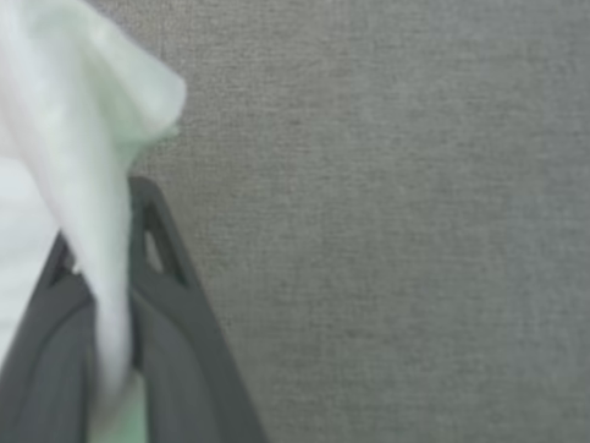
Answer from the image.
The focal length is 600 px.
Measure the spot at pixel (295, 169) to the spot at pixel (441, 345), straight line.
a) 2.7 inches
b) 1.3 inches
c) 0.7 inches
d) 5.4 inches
a
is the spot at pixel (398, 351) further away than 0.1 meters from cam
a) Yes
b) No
a
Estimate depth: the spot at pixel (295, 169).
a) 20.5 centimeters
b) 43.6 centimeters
a
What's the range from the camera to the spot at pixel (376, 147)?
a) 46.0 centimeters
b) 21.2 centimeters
b
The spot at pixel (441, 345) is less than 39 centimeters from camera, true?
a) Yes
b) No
a
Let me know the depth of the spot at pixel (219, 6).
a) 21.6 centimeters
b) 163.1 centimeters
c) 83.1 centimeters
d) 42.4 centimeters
a
